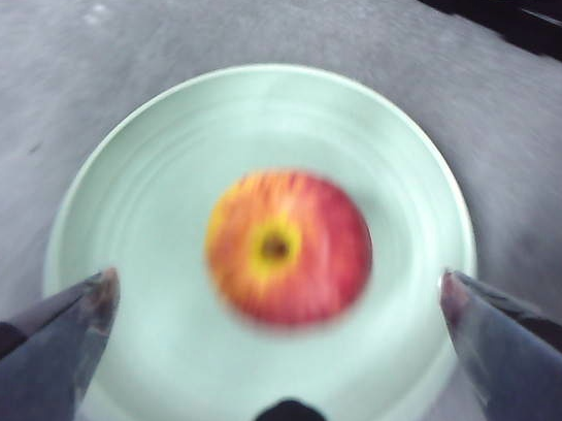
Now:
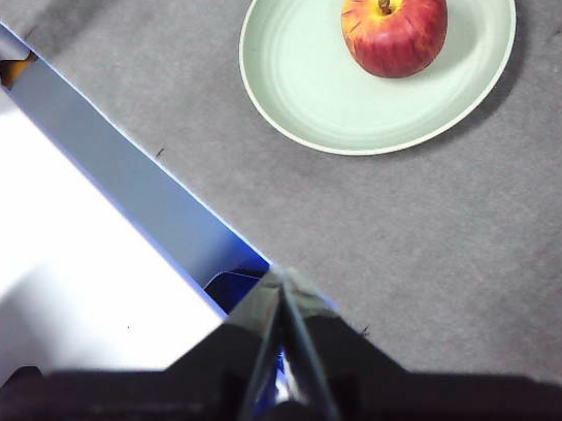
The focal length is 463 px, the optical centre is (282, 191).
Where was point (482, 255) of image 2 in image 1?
out of view
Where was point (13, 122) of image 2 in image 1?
out of view
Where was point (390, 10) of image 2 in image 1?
[281, 256]
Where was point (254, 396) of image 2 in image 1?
on the gripper
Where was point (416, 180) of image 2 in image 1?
out of view
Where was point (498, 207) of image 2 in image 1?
out of view
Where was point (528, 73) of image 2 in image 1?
hidden
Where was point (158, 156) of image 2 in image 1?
out of view
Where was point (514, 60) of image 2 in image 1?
hidden
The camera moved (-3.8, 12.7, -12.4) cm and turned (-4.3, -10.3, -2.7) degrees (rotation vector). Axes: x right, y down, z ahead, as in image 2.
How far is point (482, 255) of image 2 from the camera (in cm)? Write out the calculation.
In image 1: out of view, so can't triangulate
Estimated depth ≈ 29.7 cm
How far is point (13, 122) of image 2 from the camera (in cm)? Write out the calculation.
In image 1: out of view, so can't triangulate
Estimated depth ≈ 46.5 cm
